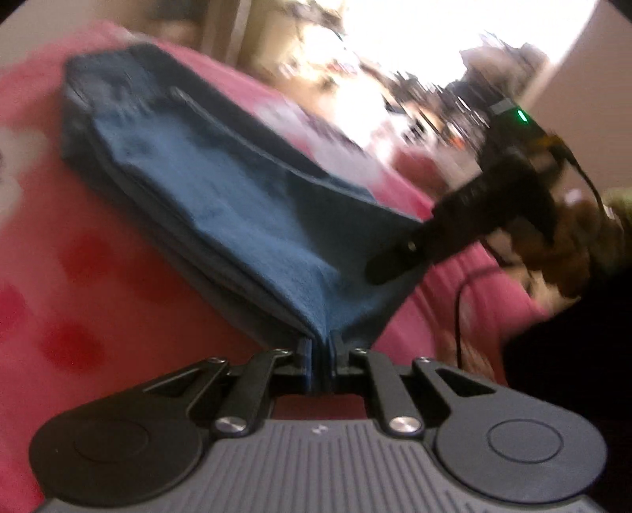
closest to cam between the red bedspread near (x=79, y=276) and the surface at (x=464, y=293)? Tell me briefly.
The red bedspread near (x=79, y=276) is in front.
